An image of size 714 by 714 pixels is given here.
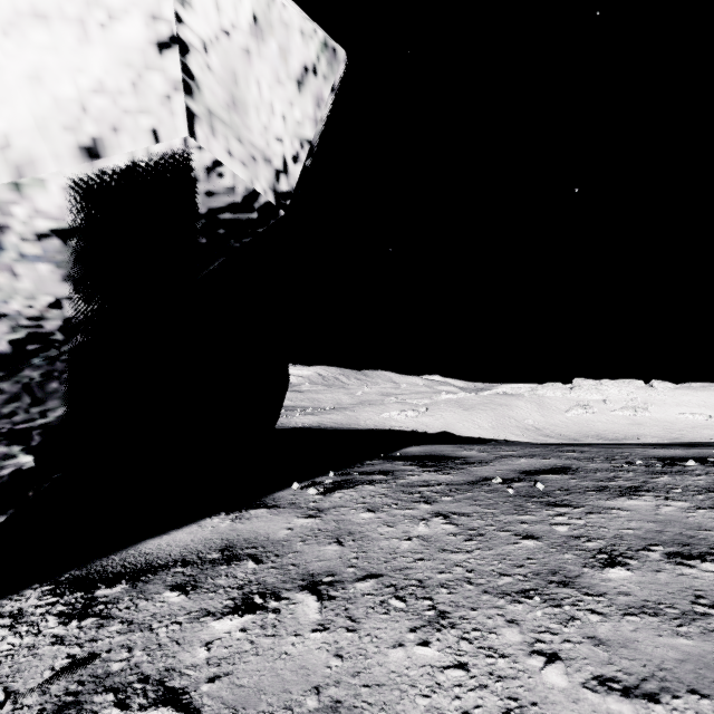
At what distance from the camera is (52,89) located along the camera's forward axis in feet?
2.39

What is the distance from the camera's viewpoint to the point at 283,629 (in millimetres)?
1128

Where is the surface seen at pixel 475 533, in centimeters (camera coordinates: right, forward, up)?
(56, 169, -84)

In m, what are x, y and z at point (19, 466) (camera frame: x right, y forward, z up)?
(-1.25, 1.33, -0.41)

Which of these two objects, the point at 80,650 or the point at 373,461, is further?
the point at 373,461

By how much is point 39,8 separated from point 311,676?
162 cm

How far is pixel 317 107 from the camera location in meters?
1.07

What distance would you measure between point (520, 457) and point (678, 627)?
251cm

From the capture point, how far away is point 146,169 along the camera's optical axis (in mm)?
836

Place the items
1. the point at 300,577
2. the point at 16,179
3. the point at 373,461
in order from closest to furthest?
the point at 16,179 → the point at 300,577 → the point at 373,461

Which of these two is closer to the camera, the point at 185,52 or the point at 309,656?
the point at 185,52

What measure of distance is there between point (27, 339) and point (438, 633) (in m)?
1.46

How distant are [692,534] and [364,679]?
4.80 ft

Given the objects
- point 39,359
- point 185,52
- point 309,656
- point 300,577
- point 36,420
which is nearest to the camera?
point 185,52

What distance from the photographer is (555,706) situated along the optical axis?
0.76m

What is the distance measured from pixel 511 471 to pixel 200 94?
2987 millimetres

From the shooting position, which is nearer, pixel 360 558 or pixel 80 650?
pixel 80 650

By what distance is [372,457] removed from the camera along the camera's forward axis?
13.8ft

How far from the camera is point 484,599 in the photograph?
116 cm

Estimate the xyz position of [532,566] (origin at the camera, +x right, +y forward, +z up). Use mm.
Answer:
(659, 1339, -784)

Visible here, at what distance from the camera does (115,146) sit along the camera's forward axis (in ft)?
2.57

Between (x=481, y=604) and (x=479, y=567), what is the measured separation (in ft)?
0.81

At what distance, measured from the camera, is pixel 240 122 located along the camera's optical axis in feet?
3.09
